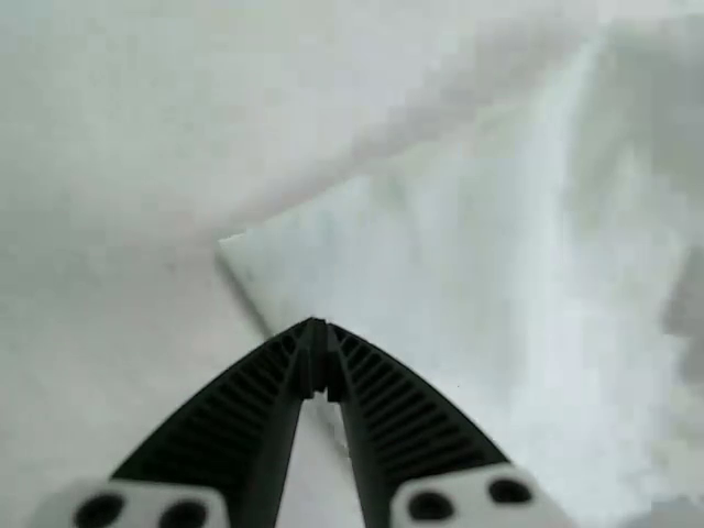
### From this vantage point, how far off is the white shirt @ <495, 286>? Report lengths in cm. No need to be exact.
18 cm.

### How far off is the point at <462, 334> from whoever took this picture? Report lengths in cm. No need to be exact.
18 cm.

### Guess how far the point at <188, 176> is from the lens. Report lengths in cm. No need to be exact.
17 cm.

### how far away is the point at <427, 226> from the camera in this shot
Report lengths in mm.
174 mm.

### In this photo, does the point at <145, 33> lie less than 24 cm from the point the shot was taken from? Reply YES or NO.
YES.

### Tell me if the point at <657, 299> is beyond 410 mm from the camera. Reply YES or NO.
NO.

